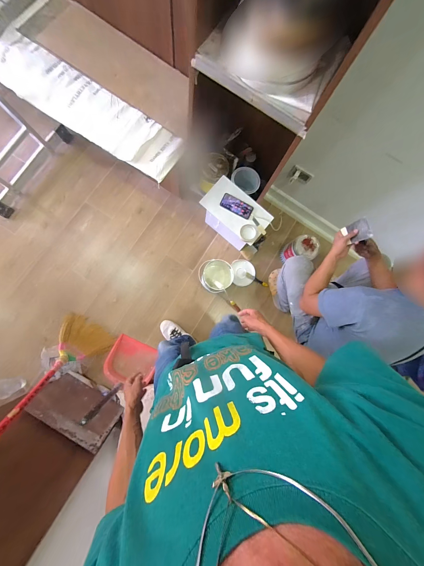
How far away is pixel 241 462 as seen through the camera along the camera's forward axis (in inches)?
7.84

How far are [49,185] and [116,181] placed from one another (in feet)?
1.32

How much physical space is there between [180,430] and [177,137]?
1.32 m

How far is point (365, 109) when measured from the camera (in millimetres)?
1055

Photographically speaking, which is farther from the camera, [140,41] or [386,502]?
[140,41]

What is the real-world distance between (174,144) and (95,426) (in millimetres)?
1444

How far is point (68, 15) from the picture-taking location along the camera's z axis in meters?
1.17

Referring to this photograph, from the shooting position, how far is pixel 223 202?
3.844 feet

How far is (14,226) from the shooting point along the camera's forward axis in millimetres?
1364

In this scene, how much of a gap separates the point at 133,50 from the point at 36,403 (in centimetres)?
175.5

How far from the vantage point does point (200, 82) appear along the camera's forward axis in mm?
1046

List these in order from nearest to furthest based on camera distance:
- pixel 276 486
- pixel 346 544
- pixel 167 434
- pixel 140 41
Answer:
pixel 346 544, pixel 276 486, pixel 167 434, pixel 140 41

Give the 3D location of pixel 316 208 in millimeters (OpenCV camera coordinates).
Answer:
(685, -489, 1507)

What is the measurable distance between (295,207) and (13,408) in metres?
1.72

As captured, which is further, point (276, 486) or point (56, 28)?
point (56, 28)

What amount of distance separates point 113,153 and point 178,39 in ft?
2.00

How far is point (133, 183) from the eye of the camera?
150.7cm

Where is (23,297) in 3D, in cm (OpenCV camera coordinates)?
(-109.3, 8.2, 132.8)

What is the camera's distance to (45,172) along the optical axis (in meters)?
1.43

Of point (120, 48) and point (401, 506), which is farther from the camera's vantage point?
point (120, 48)

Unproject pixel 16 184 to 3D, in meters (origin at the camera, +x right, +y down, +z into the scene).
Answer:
(-1.165, -0.584, 1.364)

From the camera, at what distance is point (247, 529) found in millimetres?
156

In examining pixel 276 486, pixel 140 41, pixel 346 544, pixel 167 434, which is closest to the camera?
pixel 346 544
